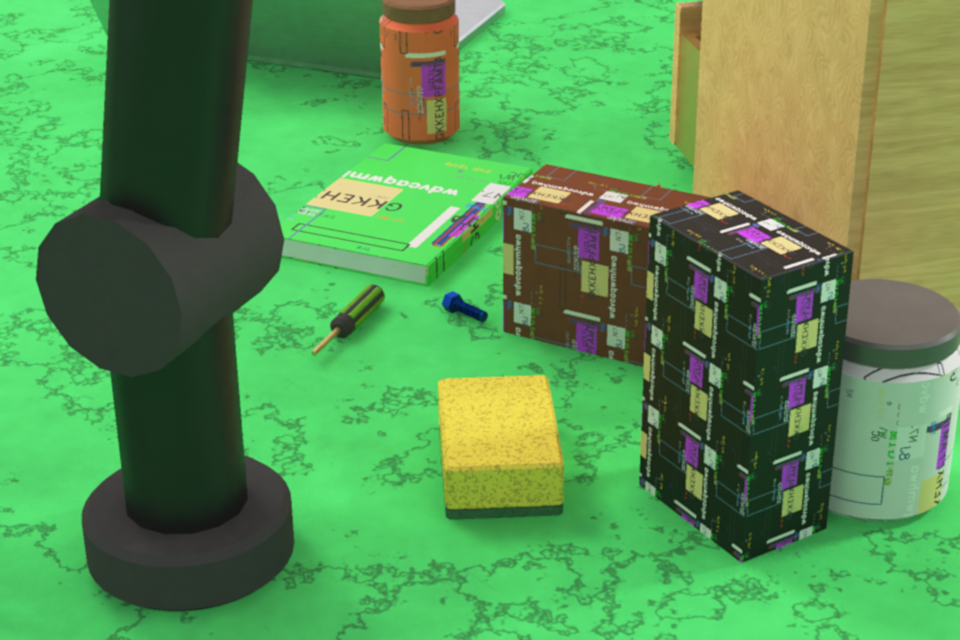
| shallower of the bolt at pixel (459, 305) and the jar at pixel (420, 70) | bolt |
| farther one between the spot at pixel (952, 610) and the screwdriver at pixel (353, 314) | screwdriver at pixel (353, 314) |
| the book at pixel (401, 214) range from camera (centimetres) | 134.4 |
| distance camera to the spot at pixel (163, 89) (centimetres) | 82.2 |
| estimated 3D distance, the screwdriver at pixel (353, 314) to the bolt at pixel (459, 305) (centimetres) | 7.5 |
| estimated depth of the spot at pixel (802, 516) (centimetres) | 99.0 |
